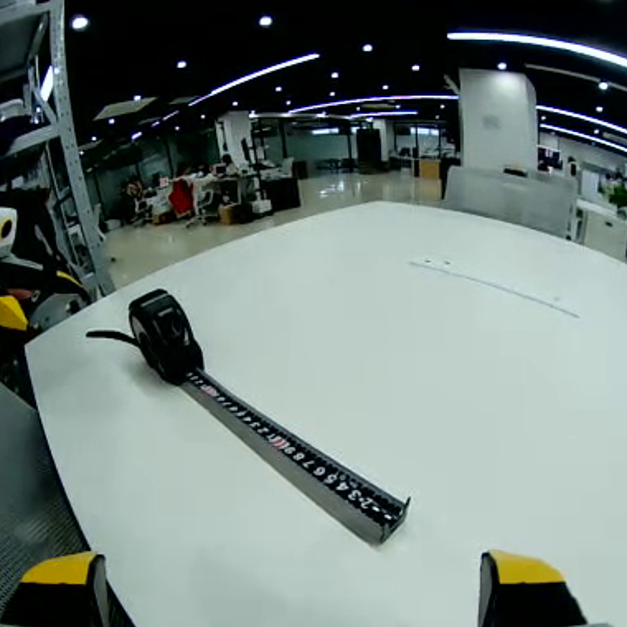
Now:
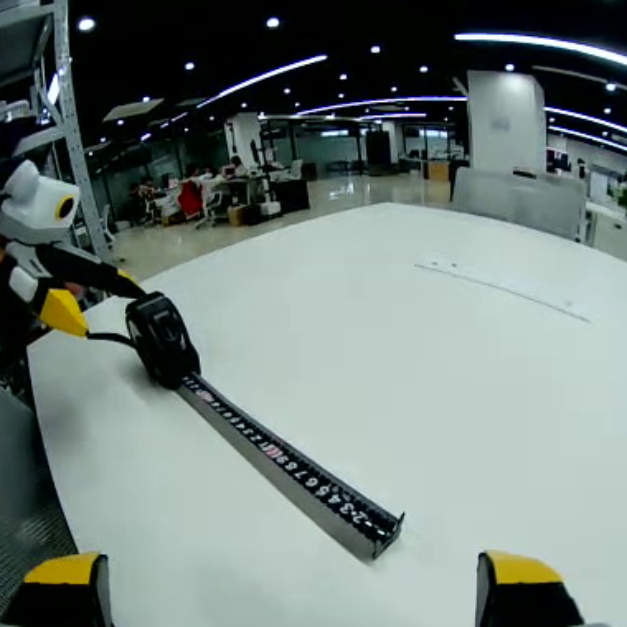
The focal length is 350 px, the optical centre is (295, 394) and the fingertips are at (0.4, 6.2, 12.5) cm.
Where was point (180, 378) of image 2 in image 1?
[184, 374]
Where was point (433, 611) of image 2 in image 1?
[435, 599]
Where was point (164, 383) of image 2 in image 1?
[168, 379]
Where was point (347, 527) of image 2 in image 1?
[355, 512]
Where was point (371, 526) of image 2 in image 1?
[378, 511]
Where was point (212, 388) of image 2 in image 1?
[216, 383]
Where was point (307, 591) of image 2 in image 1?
[309, 581]
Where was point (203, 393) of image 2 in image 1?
[208, 388]
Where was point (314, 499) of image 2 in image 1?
[322, 486]
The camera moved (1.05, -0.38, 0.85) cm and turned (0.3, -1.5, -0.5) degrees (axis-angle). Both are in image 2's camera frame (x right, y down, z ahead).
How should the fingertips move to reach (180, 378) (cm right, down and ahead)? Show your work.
Match in image 1: (184, 374)
Lens distortion: small
Corrected for the turn = (184, 374) rotated by (-0.3, 1.5, 0.5) degrees = (194, 375)
Disparity in x = 194 − 180 = 14 px
Pixels from centre = 194 − 295 = -101 px
Depth = (focal length × move right − pixels from centre × move ahead) / disparity = (350 × 1.05 − (-101) × 0.85) / 14 = (367.5 − (-85.85)) / 14 = 453.35 / 14 = 32.4 cm
Right of the camera ≈ -11.1 cm
Down from the camera ≈ -1.6 cm
Offset = (right, down, depth) − fingertips = (-11.1, -1.6, 32.4) − (0.4, 6.2, 12.5) = (-11.5, -7.8, 19.9) cm
Would the fingertips close on that exact spot? no
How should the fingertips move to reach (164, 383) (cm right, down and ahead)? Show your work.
Match in image 1: (168, 379)
Lens distortion: too large to triangulate
Depth ≈ 33.1 cm
Right of the camera ≈ -13.1 cm
Down from the camera ≈ -1.1 cm
Offset = (right, down, depth) − fingertips = (-13.1, -1.1, 33.1) − (0.4, 6.2, 12.5) = (-13.5, -7.3, 20.6) cm
Would the fingertips close on that exact spot? no
